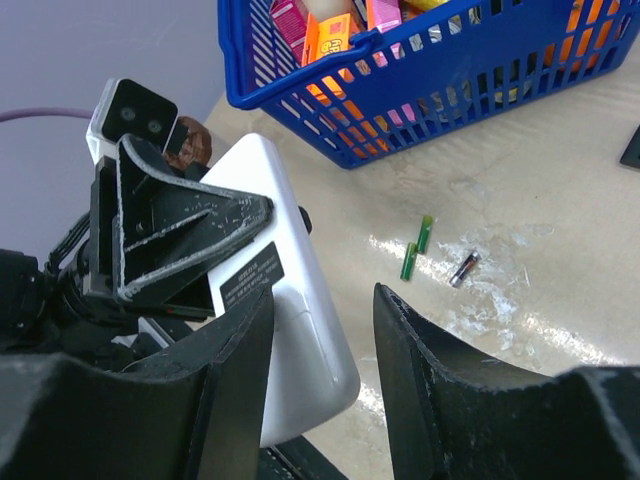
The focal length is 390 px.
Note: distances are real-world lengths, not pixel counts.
Operator: How far does point column 70, row 249 sit from point column 41, row 77? Reply in plain English.
Robot: About 43.3 centimeters apart.
Operator: Tell me the distance from the viewpoint to point column 229, row 40. Reply in plain English.
Robot: That's 38.7 centimeters.
Operator: Range to point column 267, row 363? Reply in plain English.
Robot: Maybe 12.6 centimeters.
Operator: is point column 37, row 255 further away than 87 centimeters from cam
Robot: No
